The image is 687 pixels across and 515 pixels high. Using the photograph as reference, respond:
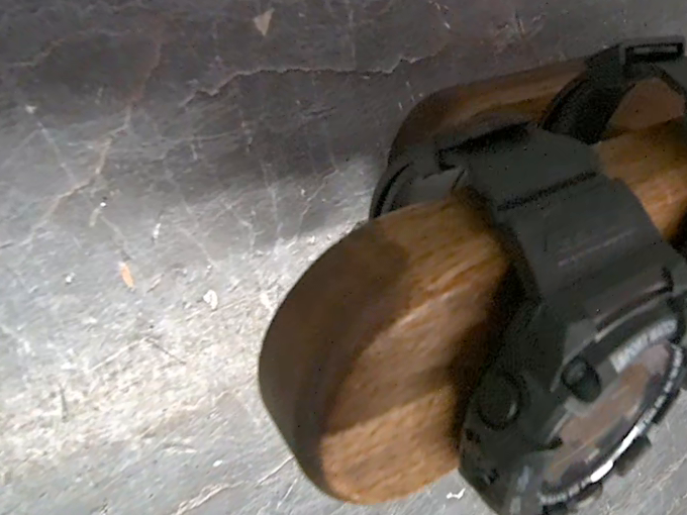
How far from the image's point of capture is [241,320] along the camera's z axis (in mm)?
191

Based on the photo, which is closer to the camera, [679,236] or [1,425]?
[679,236]

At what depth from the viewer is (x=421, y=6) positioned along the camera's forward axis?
0.616 feet

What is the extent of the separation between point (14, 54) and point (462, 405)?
0.11 m

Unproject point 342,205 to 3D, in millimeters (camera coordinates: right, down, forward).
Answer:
(2, -14, 195)

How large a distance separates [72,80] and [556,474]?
12.4 cm

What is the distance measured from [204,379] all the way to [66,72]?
3.12 inches

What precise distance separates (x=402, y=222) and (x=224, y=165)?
76mm

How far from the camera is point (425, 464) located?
124mm

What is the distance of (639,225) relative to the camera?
4.43 inches

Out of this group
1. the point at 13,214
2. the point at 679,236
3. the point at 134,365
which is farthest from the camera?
the point at 134,365

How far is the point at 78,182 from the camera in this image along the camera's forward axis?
0.16m

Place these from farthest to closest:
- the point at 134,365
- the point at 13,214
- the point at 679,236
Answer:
the point at 134,365 → the point at 13,214 → the point at 679,236

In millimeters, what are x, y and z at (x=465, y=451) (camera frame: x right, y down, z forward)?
(22, 31, 118)

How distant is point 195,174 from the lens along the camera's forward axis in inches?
6.84

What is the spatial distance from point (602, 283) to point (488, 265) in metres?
0.02

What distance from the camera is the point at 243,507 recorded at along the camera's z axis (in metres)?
0.21

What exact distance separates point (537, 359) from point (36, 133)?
11.5cm

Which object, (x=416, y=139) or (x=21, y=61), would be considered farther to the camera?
(x=416, y=139)

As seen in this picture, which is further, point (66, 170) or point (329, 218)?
point (329, 218)

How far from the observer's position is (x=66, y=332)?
172 millimetres

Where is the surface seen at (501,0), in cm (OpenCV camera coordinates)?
(4.9, -7.5, 19.9)

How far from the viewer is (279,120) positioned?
0.587 ft
